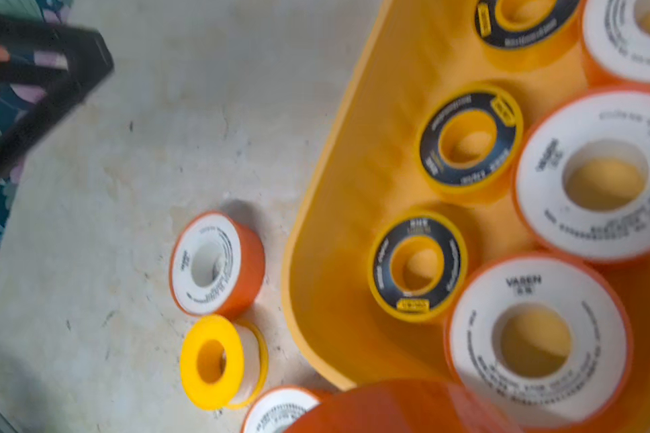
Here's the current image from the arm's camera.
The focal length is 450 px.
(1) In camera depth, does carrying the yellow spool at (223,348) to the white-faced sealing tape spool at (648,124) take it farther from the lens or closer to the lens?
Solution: Closer.
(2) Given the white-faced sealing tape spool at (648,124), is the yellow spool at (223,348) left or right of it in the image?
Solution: Left.
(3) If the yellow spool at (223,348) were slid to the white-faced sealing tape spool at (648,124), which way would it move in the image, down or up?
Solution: Up.
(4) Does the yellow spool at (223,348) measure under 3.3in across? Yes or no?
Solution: Yes.
